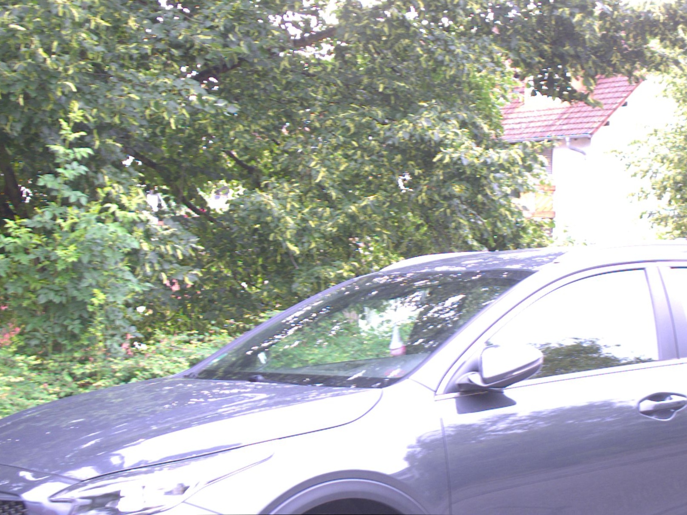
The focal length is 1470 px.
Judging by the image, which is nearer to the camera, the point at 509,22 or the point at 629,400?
the point at 629,400

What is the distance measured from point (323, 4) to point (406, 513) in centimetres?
764

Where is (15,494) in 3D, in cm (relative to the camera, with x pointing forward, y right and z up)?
(434, -97, -70)

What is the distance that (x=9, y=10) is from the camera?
8867mm

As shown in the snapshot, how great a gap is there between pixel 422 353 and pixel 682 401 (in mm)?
1486

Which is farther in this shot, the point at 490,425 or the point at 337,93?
the point at 337,93

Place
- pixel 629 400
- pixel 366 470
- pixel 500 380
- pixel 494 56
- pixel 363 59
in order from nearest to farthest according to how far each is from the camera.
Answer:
pixel 366 470 < pixel 500 380 < pixel 629 400 < pixel 494 56 < pixel 363 59

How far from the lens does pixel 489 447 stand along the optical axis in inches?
184

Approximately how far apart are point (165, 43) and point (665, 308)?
473 cm

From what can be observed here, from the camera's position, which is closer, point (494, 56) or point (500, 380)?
point (500, 380)

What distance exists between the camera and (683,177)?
18845 mm

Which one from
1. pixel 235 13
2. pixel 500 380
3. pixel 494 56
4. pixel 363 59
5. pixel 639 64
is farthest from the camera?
pixel 363 59

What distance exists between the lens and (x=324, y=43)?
11097mm

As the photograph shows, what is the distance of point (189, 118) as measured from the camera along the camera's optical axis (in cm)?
849

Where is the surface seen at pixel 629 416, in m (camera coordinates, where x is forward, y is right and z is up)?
(5.00, 0.97, -0.53)

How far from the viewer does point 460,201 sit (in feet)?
30.4

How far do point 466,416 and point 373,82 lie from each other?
552 cm

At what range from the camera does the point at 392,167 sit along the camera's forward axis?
9.73m

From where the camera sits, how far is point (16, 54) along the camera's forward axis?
8047 millimetres

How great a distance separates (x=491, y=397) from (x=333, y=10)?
724 centimetres

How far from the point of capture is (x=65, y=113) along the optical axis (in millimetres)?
7736

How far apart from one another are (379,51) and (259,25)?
2.61ft

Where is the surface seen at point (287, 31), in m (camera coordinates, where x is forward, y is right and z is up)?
(9.63, -0.36, 1.47)
